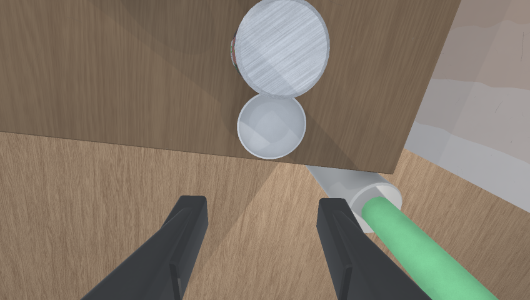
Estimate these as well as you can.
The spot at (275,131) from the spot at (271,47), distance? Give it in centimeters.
14.5 cm.
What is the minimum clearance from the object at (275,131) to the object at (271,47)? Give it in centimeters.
0.5 cm.
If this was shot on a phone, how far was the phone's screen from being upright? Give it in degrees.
67 degrees.
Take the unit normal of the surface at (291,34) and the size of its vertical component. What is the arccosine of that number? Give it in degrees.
0 degrees.
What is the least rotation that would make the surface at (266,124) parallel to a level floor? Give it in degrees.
0 degrees.
